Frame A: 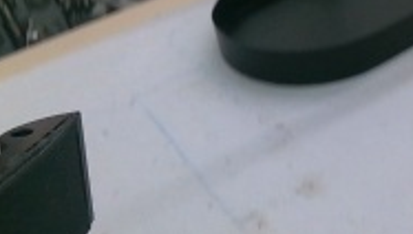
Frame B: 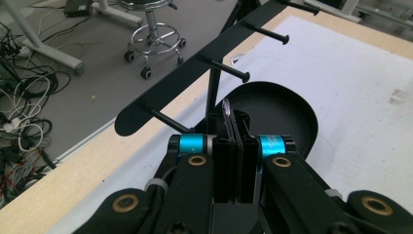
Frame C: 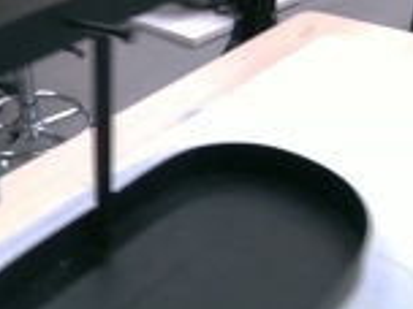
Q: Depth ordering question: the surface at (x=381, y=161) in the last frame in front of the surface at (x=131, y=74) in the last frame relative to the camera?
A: Yes.
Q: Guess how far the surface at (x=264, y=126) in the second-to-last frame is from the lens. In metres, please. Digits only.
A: 0.352
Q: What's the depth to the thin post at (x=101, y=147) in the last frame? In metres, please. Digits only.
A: 0.351
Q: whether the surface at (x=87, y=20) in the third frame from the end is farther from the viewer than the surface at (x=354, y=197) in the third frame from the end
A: Yes.
